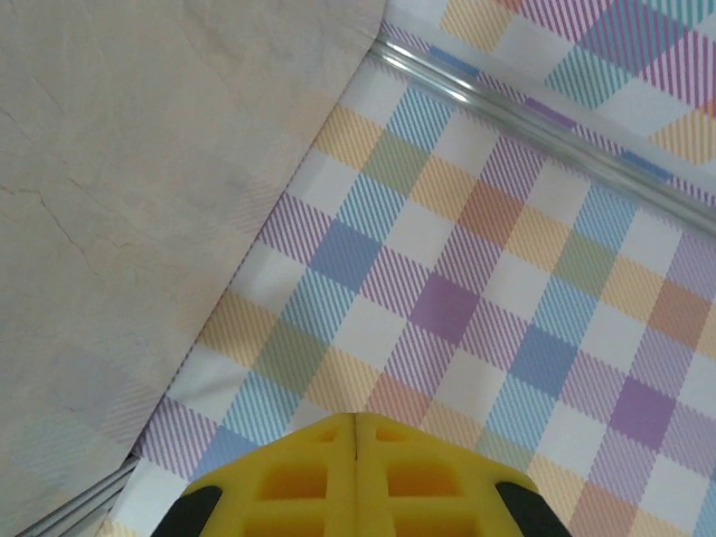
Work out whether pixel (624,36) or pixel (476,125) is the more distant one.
Pixel (476,125)
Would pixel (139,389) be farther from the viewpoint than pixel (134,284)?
Yes
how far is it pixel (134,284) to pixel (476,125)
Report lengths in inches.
24.1 inches
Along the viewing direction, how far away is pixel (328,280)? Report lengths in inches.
26.8 inches
